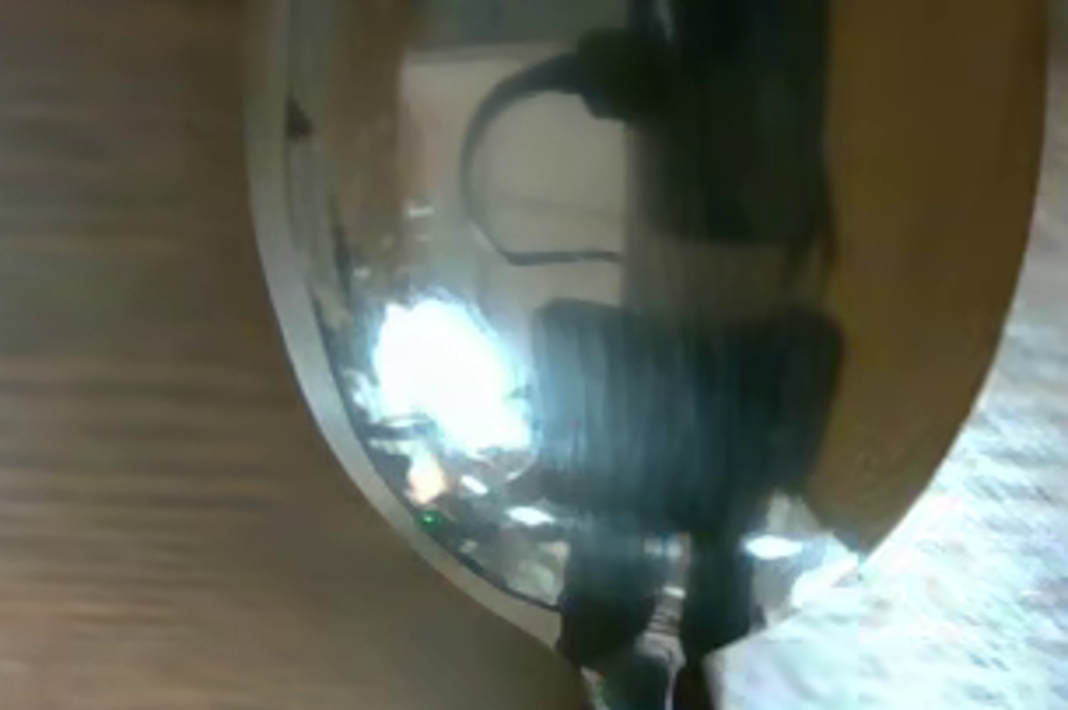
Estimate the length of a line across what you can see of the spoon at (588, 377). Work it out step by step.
True size ≈ 4.5 cm
Edge pixels: (299, 377), (982, 377)
Size in the image = 982 - 299 = 683 px
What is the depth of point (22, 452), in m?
0.081
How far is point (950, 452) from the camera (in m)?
0.080
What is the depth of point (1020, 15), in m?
0.065
